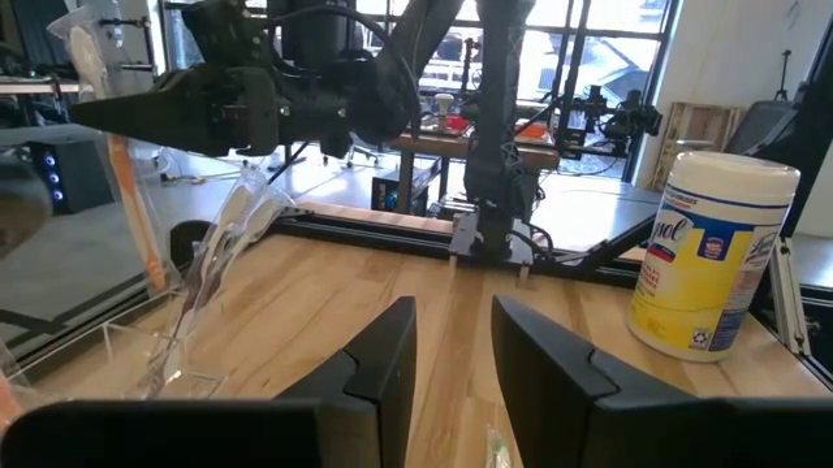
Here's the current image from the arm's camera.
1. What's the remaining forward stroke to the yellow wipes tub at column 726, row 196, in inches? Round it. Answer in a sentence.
The forward offset of the yellow wipes tub at column 726, row 196 from the gripper's fingertips along the tool axis is 11 inches.
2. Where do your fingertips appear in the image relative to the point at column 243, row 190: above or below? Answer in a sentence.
The fingertips appear below the point at column 243, row 190 in the image.
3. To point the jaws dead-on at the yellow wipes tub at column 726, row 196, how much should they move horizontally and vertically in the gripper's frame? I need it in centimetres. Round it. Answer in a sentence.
To center the yellow wipes tub at column 726, row 196 on the tool axis, the gripper moves 28 centimetres right and 4 centimetres down.
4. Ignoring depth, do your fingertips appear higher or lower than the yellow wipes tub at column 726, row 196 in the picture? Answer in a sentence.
In the picture, the fingertips appear lower than the yellow wipes tub at column 726, row 196.
